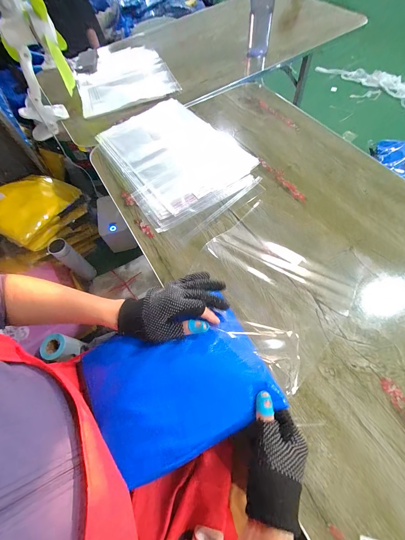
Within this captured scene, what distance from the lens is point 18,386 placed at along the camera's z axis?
20.5 centimetres

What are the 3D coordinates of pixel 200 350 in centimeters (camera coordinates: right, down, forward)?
(-0.3, 11.3, 32.9)

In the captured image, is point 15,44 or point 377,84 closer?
point 15,44

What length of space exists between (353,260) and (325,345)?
18.1 cm

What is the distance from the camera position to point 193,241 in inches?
19.53

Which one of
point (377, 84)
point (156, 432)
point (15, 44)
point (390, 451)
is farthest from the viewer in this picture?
point (377, 84)

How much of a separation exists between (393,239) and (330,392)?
1.100 ft

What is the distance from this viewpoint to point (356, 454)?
0.32m

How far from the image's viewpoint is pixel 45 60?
0.81m

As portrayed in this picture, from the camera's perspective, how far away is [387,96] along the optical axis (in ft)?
4.77

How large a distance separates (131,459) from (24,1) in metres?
1.04

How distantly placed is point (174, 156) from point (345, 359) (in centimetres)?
59.9

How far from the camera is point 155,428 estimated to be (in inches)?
11.41

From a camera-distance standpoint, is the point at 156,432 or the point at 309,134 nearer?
the point at 156,432

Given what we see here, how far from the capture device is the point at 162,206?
55.3 cm

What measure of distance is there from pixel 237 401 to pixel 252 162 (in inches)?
21.66

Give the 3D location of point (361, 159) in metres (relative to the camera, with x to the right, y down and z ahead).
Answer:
(0.389, -0.271, 0.575)

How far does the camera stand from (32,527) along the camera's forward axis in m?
0.15

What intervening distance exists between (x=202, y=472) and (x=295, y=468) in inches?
6.93

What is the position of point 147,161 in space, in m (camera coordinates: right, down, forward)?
(-0.147, -0.294, 0.634)

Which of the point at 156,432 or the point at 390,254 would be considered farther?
the point at 390,254

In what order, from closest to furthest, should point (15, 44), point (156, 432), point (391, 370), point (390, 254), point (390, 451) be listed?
1. point (156, 432)
2. point (390, 451)
3. point (391, 370)
4. point (390, 254)
5. point (15, 44)

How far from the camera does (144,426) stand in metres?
0.29
